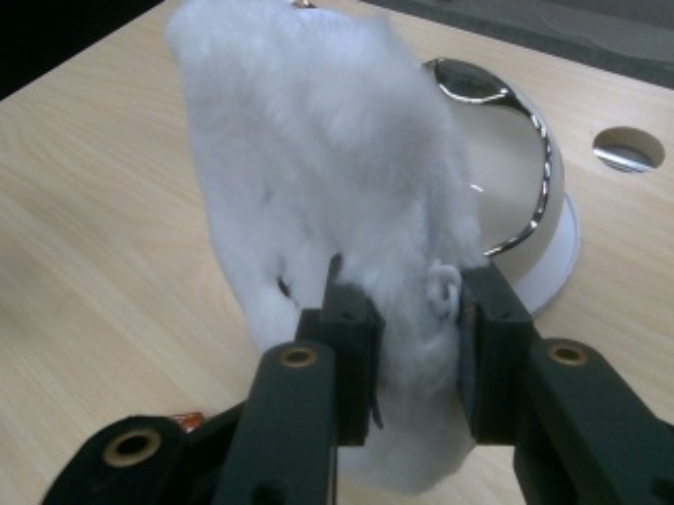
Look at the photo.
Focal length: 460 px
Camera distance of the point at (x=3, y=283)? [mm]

353 mm

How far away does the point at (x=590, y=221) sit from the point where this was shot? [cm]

30.0 cm

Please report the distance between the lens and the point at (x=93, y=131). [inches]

17.3 in

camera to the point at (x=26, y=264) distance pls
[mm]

360 mm

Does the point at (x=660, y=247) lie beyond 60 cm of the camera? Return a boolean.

false

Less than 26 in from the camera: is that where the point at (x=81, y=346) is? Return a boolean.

true

